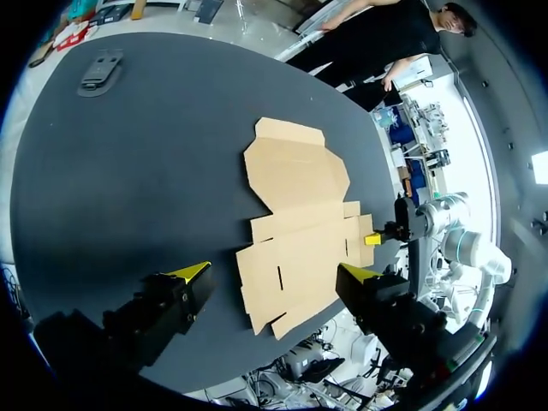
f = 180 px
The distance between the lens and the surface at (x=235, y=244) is 25 centimetres.
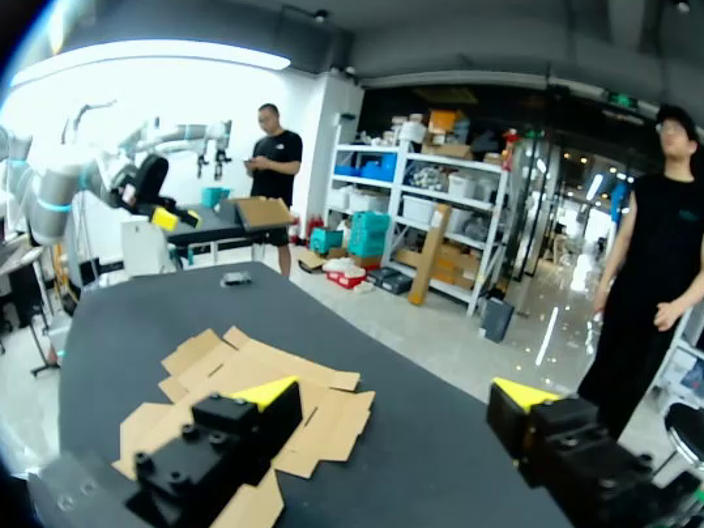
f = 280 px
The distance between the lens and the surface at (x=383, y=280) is 272 centimetres.
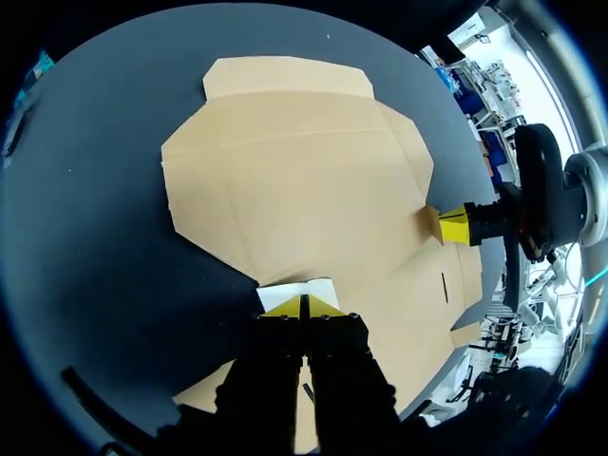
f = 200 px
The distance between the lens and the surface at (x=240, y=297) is 11 centimetres.
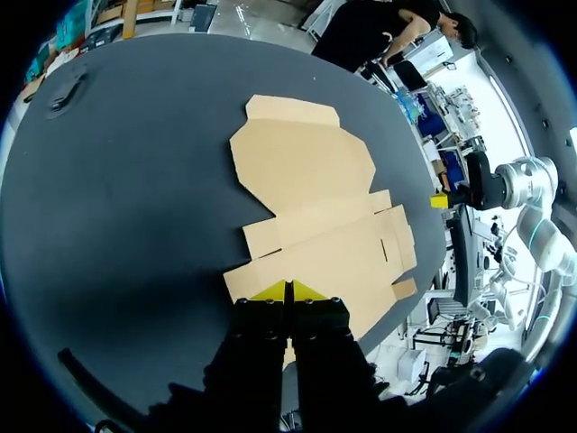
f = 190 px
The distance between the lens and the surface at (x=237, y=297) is 16 centimetres.
